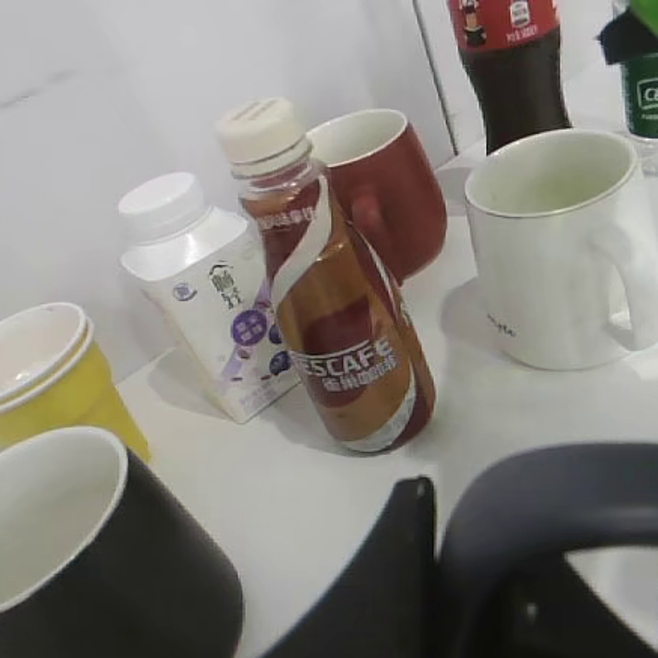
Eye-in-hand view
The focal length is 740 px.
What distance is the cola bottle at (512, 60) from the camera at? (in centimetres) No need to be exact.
Roughly 43 centimetres.
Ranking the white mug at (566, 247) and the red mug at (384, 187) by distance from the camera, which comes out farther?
That would be the red mug.
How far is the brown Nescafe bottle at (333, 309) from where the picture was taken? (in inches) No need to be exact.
12 inches or so.
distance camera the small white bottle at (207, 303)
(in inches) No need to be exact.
Approximately 14 inches.
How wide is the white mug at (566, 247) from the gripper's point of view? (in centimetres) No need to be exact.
Around 8 centimetres, I'd say.
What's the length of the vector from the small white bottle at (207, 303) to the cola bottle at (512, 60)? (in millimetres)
Looks like 222 millimetres.
